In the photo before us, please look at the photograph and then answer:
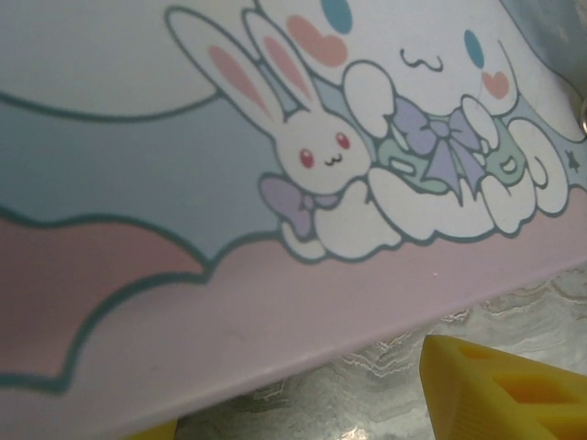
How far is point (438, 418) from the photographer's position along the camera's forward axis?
83 mm

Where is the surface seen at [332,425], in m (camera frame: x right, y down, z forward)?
(0.011, 0.067, 0.117)

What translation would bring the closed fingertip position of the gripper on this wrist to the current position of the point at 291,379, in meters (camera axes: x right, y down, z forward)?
(-0.003, 0.015, 0.021)

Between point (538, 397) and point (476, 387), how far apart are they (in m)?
0.015

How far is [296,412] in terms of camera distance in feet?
0.367

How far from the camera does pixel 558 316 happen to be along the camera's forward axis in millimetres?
204

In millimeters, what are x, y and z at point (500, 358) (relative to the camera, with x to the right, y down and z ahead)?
(43, 29, 75)

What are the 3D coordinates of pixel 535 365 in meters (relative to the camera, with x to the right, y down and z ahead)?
(0.048, 0.029, 0.072)

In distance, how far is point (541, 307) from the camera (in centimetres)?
19.8

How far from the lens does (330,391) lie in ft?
0.393

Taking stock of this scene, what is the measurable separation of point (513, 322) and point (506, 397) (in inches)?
5.59

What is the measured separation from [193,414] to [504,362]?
0.257 feet

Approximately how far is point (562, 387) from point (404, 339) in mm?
78

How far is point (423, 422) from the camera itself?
5.36 inches

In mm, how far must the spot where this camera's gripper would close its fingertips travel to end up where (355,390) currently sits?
44

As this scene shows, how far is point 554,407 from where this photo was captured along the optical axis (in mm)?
58

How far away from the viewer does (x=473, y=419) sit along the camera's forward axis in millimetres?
66

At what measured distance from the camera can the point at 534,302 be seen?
19.5 centimetres

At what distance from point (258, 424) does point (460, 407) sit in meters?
0.060
